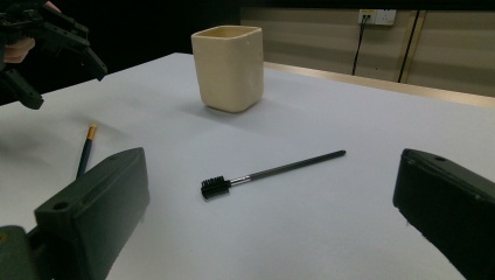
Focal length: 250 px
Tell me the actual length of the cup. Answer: Around 13.9 centimetres long.
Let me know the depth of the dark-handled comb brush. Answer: I'd estimate 24.8 centimetres.
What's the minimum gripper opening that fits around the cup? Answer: It measures about 9.8 centimetres.
